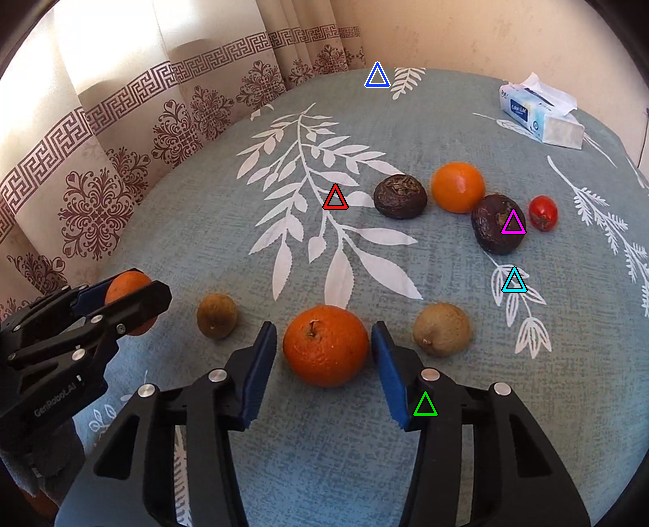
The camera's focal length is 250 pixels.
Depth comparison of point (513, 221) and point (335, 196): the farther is point (335, 196).
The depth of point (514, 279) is 12.2 cm.
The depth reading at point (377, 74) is 38.9 cm.
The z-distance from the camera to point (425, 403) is 6.7 cm.
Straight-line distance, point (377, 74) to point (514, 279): 48.0 cm.
